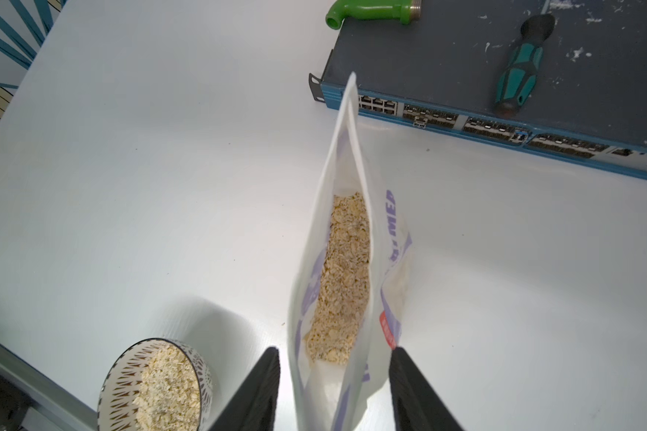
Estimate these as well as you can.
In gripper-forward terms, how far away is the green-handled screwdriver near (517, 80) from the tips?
The along-axis distance from the fingertips to the green-handled screwdriver near (517, 80) works out to 18.8cm.
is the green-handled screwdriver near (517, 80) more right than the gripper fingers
yes
